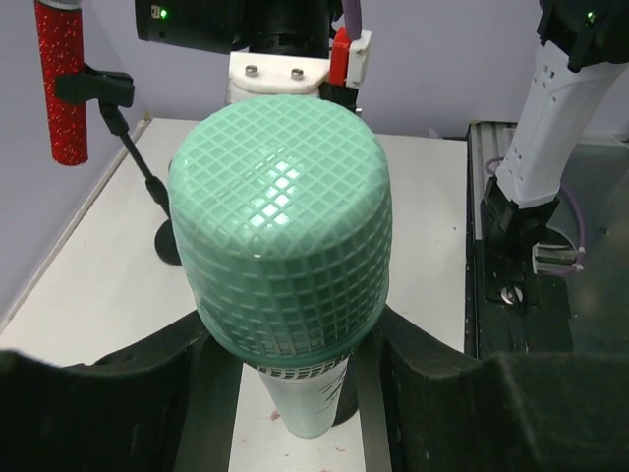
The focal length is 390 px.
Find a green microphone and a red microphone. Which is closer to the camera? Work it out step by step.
Green microphone: pixel (280, 186), depth ≈ 6.3 cm
Red microphone: pixel (60, 22), depth ≈ 37.1 cm
Comparison: 6.3 < 37.1
Closer: green microphone
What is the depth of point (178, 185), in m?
0.064
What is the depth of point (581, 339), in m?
0.518
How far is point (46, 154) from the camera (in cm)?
67.8
